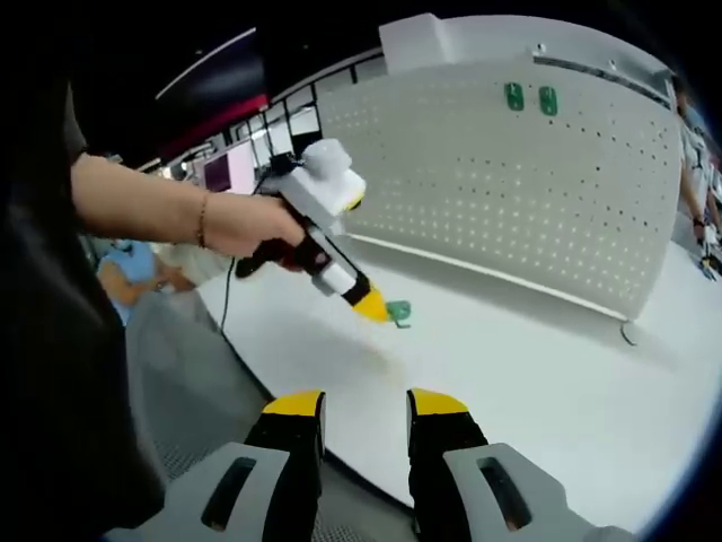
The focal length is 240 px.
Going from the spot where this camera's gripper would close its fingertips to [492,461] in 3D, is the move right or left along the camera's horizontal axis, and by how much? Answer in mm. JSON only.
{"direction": "right", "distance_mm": 25}

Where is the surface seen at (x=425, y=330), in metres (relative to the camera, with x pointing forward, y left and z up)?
(0.328, -0.086, -0.072)

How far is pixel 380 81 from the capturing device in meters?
0.326

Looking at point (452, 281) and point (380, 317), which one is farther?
point (452, 281)

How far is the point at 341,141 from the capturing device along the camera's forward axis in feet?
1.530

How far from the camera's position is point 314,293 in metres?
0.444

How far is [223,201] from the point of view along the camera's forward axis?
17.9 cm

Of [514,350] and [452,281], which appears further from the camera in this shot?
[452,281]

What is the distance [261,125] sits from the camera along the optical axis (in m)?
4.798

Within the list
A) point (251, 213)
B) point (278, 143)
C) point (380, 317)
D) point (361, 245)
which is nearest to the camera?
point (251, 213)

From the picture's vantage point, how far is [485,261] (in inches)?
15.85

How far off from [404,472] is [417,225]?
1.379ft

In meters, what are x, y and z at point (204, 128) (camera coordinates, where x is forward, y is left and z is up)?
(0.582, 0.576, 0.543)

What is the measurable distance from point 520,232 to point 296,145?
3.071 m

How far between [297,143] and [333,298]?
2.963 m

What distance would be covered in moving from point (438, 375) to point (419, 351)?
45 millimetres

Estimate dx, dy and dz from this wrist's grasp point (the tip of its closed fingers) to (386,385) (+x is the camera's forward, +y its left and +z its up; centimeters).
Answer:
(13.6, -1.4, -7.0)

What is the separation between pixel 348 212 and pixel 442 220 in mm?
254

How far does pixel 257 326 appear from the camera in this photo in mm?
385

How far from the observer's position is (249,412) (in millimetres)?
249

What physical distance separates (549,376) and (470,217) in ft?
0.936

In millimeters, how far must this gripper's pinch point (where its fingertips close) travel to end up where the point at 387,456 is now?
137

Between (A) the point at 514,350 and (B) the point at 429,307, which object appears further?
(B) the point at 429,307

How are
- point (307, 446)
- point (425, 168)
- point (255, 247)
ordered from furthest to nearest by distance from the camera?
point (425, 168) → point (255, 247) → point (307, 446)

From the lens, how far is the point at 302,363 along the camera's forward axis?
0.310m

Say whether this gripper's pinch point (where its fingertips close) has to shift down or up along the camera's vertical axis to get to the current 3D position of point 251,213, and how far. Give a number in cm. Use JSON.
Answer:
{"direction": "up", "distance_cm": 11.3}

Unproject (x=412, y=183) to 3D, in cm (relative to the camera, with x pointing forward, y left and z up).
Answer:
(42.0, -8.8, 18.1)
